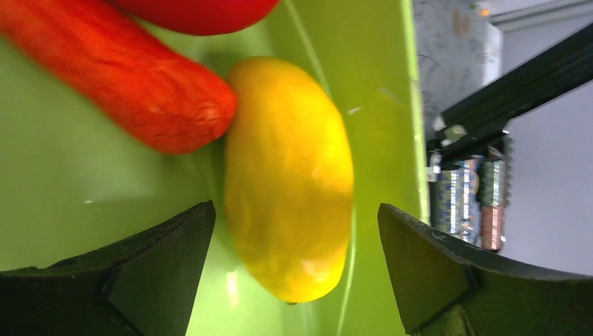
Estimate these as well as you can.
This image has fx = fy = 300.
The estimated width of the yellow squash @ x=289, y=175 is 58 mm.
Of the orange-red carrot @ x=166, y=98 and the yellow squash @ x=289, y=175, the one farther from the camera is the yellow squash.
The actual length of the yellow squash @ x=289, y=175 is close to 108 mm.
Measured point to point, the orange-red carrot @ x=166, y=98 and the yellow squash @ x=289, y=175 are 53 mm apart.
